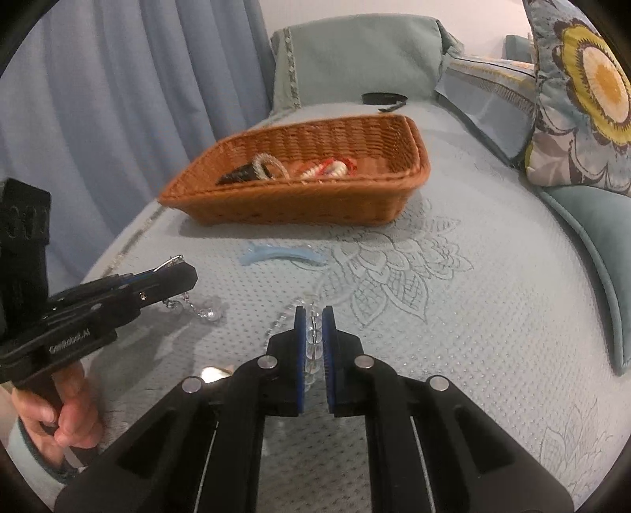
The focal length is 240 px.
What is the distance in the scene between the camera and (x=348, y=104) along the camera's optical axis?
0.816 metres

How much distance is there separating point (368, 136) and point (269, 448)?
1.129ft

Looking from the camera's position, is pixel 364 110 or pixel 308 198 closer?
pixel 308 198

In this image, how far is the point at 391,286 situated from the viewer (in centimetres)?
17.1

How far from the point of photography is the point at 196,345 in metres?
0.163

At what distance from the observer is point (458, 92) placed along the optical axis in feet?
1.830

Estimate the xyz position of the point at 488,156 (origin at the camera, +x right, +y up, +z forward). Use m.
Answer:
(0.320, 0.183, 0.333)

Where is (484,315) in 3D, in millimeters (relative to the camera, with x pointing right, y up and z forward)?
(119, -42, 137)

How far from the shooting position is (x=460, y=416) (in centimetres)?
5.1

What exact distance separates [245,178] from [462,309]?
0.757ft

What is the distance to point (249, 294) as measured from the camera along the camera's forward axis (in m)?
0.189

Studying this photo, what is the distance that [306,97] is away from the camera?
93.2cm

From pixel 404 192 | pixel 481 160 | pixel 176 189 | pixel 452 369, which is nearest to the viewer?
pixel 452 369

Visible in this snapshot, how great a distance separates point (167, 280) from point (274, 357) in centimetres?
8.9

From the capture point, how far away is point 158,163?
57.2 cm

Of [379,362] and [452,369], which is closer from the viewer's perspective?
[379,362]

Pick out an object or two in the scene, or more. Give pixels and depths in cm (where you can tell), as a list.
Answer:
- sparkly bangle (270, 166)
- brown wicker basket (300, 205): 21.0 cm
- clear bead bracelet (314, 343)
- light blue hair clip (284, 253): 21.0 cm

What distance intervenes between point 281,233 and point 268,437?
0.597 ft
